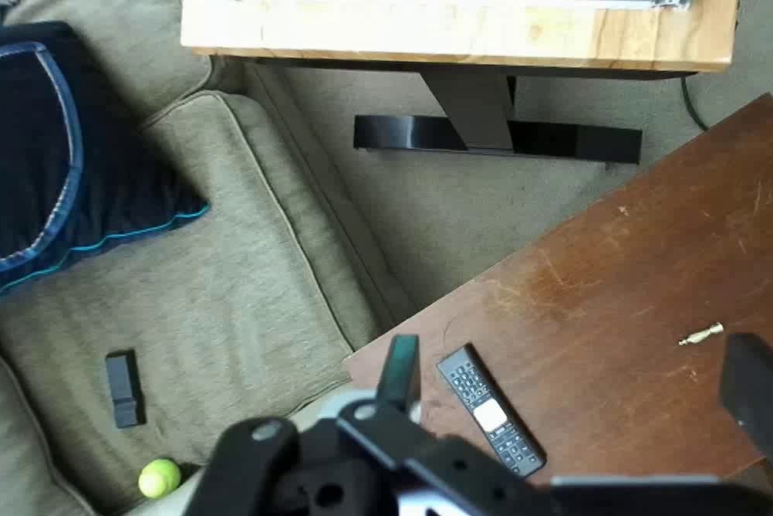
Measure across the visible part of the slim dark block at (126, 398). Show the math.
Real span: about 12.8 cm
Edge pixels: (117, 351), (132, 426)
Span in pixels = sqrt((132 - 117)^2 + (426 - 351)^2) = 76 px
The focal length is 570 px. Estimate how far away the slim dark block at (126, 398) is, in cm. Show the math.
Depth = focal length * real span / span in pixels = 570 * 12.8 / 76 = 96.0 cm
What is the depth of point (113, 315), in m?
0.958
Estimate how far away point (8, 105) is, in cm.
78.2
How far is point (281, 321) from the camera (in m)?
0.933
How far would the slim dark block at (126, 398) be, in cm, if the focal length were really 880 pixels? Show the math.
Depth = focal length * real span / span in pixels = 880 * 12.8 / 76 = 148.2 cm
